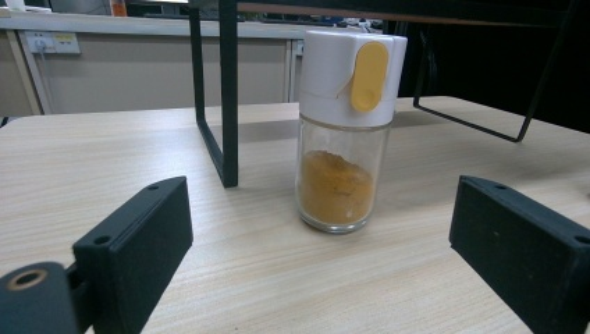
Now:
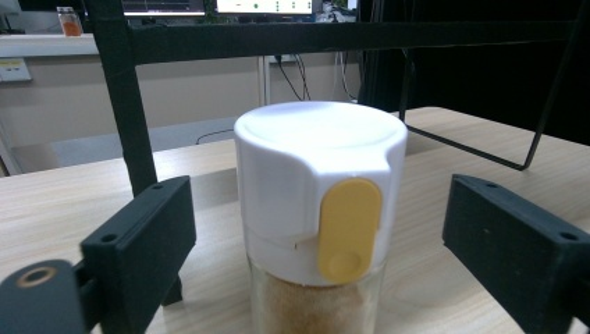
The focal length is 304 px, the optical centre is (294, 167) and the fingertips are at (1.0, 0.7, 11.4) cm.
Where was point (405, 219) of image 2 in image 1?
[410, 160]
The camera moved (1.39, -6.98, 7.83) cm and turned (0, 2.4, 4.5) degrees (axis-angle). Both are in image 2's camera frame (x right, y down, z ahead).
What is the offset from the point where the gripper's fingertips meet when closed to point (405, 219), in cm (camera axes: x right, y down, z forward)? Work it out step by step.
Match in image 1: (410, 160)
Lens distortion: small
Corrected for the turn = (410, 160) rotated by (0, -2.4, -4.5) degrees = (395, 152)
Parallax in y = 152 - 219 = -67 px
Pixels from centre = 152 - 167 = -15 px
Depth = (focal length * move down - pixels from centre * move ahead) / parallax = (304 * (-6.98) - (-15) * 7.83) / (-67) = (-2121.92 - (-117.45)) / (-67) = -2004.47 / (-67) = 29.9 cm
Right of the camera = (x - centre x) * depth / focal length = (405 - 294) * 29.9 / 304 = 10.9 cm
Down from the camera = (y - centre y) * depth / focal length = (219 - 167) * 29.9 / 304 = 5.1 cm
From the fingertips = (right, down, depth) - fingertips = (10.9, 5.1, 29.9) - (1.0, 0.7, 11.4) = (9.9, 4.4, 18.5) cm
Would the fingertips close on that exact spot? no
